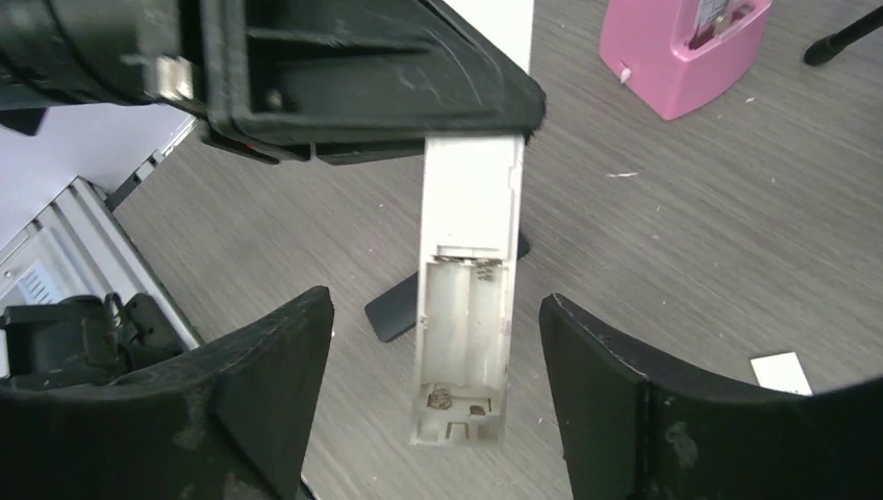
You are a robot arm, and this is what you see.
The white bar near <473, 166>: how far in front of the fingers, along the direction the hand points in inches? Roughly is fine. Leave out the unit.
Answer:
1
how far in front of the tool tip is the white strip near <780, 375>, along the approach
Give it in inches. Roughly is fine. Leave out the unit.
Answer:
2
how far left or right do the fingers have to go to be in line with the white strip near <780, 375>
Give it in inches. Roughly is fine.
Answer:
right: 9
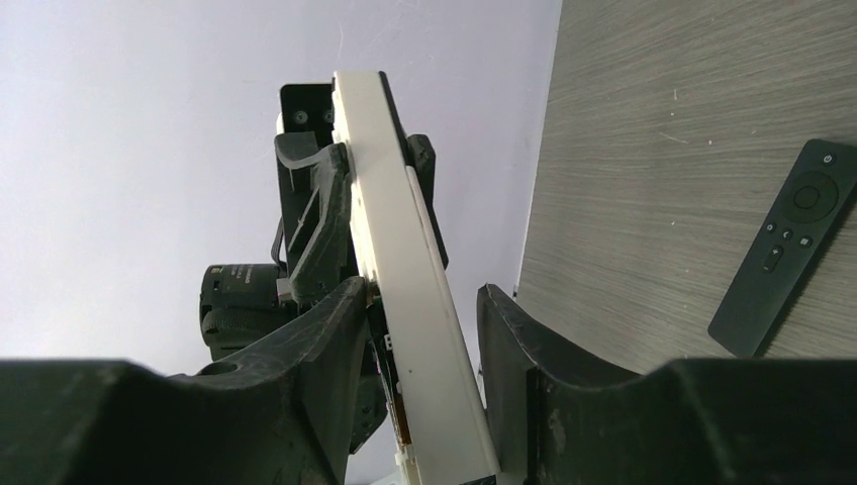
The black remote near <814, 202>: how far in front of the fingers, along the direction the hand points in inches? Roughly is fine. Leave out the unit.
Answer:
4
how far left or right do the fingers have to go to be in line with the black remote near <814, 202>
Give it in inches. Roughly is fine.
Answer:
right: 9
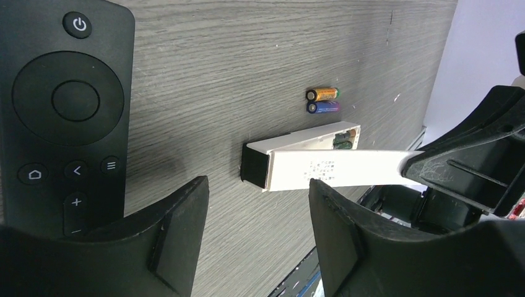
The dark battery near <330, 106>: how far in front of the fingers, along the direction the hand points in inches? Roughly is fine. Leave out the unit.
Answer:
4
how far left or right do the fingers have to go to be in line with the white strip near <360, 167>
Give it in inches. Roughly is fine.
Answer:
right: 3
